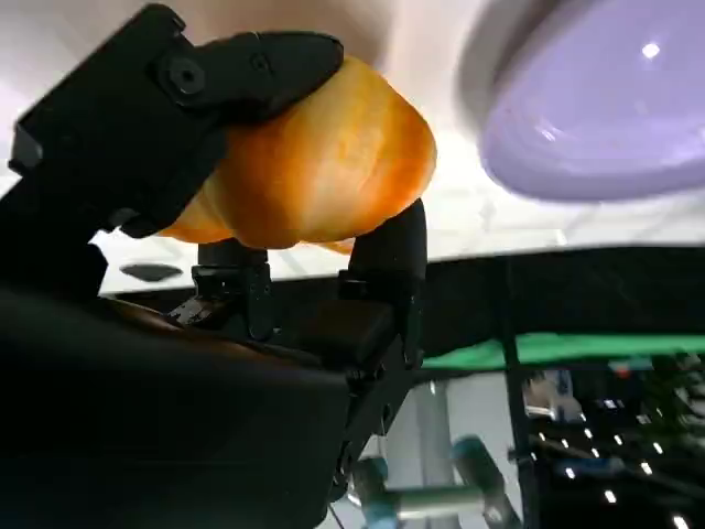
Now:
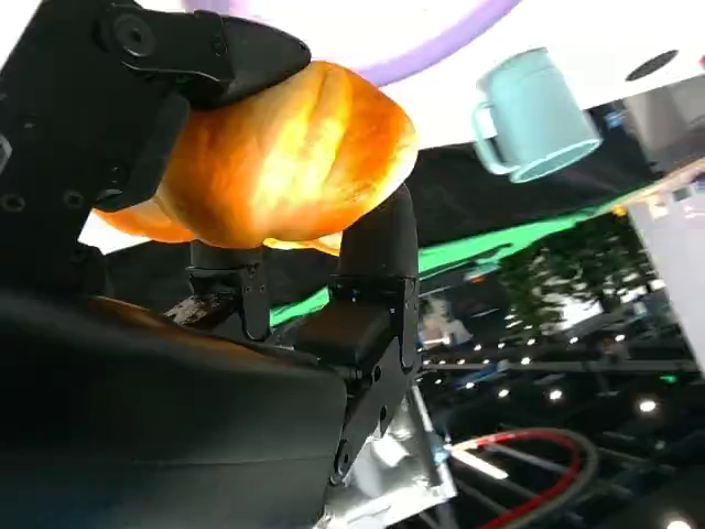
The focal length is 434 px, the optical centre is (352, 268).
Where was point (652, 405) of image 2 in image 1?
out of view
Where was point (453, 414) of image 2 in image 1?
[545, 500]
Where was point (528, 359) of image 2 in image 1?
[648, 466]
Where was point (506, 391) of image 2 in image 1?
[612, 494]
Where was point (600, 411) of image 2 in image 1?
out of view
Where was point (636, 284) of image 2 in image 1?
out of view
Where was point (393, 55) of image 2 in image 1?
[660, 165]
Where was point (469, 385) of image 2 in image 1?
[569, 472]
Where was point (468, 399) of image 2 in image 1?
[566, 489]
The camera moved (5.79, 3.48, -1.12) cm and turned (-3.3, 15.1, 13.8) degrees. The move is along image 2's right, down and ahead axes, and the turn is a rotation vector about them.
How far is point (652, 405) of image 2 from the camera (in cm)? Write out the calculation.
In image 1: out of view, so can't triangulate
Depth ≈ 390.6 cm
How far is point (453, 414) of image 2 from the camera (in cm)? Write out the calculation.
In image 1: (545, 500)
Lens distortion: small
Without the rotation = (545, 500) rotated by (3.3, -15.1, -13.8) degrees = (458, 417)
Parallax in x = 458 − 453 = 5 px, too small to triangulate
Depth ≈ 488.9 cm
